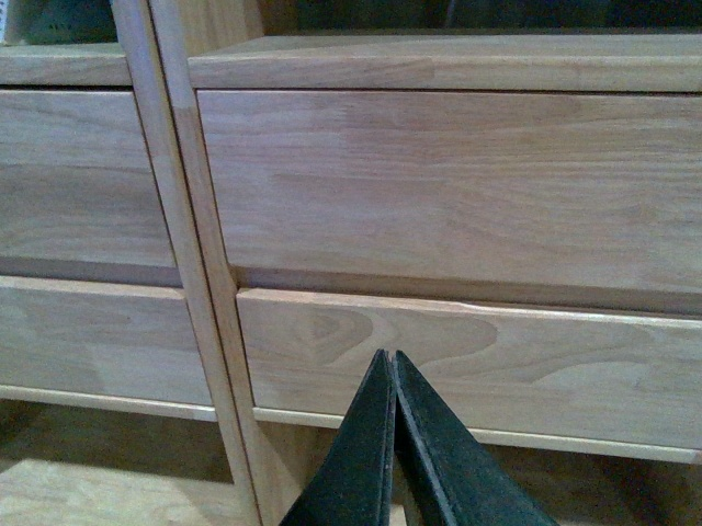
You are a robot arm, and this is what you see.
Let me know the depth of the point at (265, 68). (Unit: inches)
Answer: 10.4 inches
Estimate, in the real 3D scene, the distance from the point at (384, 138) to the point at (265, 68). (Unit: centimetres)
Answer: 8.4 centimetres
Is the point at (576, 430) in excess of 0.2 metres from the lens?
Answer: yes
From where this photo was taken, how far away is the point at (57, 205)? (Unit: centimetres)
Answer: 33.8 centimetres
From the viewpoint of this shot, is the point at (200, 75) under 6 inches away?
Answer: no
